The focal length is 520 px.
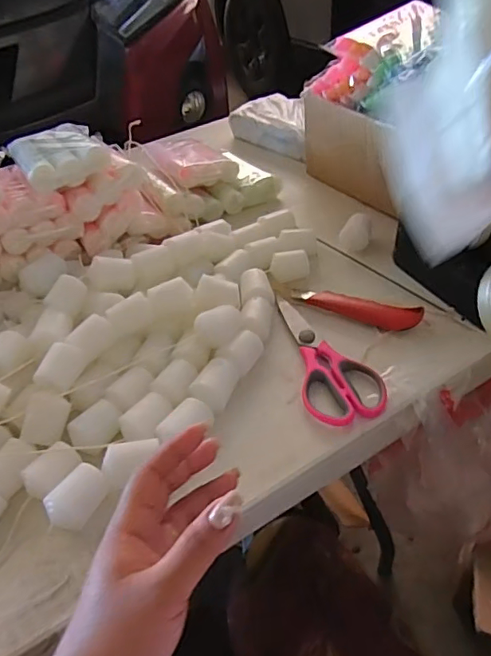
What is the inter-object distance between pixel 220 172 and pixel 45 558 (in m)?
0.57

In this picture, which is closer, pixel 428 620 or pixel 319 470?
pixel 319 470

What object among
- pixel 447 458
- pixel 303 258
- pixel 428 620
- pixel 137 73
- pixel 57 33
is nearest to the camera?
pixel 447 458

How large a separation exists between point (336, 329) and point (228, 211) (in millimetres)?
301

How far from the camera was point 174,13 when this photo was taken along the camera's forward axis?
140.7 cm

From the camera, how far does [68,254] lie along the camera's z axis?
2.227 ft

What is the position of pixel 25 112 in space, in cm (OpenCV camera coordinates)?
(-48.1, -46.8, 112.3)

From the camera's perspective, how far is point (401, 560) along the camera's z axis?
3.572ft

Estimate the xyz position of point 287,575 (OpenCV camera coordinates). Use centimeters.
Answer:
(4.4, 26.2, 54.5)

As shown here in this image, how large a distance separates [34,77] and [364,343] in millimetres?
1229

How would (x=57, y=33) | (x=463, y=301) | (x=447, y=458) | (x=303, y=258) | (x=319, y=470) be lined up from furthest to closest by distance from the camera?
(x=57, y=33) → (x=303, y=258) → (x=463, y=301) → (x=447, y=458) → (x=319, y=470)

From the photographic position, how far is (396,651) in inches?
17.90

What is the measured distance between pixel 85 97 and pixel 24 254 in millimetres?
674

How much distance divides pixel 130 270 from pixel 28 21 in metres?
0.89

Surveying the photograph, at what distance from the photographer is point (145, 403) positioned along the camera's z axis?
47.7 cm

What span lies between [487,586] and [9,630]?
73.6cm

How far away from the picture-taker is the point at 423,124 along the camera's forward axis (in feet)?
1.12

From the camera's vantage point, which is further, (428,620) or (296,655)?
(428,620)

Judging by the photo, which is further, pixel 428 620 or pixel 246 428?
pixel 428 620

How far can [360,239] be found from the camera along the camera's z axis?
2.179ft

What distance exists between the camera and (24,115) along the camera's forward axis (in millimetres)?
1122

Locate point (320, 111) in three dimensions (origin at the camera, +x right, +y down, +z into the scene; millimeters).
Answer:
(109, -316, 752)

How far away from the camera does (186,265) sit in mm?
629
